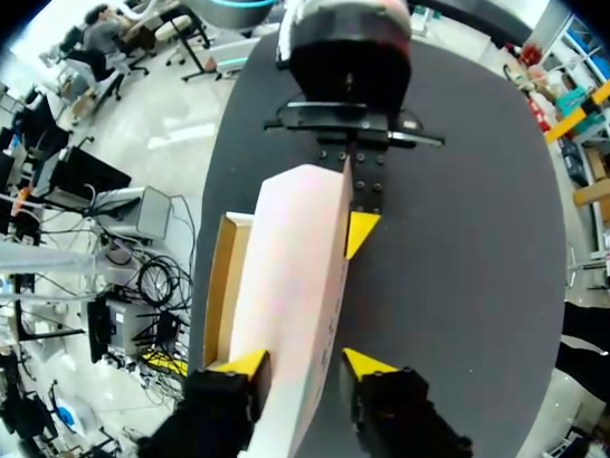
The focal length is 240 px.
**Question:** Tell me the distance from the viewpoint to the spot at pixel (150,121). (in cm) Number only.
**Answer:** 139.0

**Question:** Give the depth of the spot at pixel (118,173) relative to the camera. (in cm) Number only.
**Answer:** 113.6

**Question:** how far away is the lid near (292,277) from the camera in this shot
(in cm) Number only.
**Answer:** 12.2

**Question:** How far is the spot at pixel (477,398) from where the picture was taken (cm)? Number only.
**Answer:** 21.9

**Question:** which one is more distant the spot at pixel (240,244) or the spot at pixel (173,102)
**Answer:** spot at pixel (173,102)

